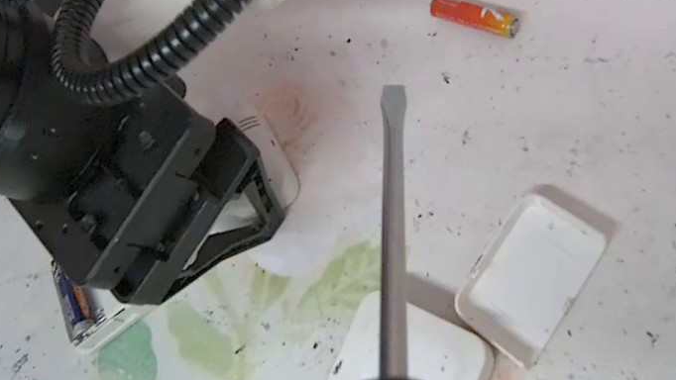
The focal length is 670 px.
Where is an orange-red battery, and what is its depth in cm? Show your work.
Location: (449, 7)
Opposite edges: (431, 2), (518, 27)
Span in the image = √((518 - 431)² + (27 - 2)²) = 91 px
Actual span ≈ 4.4 cm
Depth = focal length · actual span / span in the image = 670 · 4.4 / 91 = 32.4 cm
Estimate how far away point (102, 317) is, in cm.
31.6
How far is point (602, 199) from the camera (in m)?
0.265
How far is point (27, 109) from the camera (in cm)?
19.6
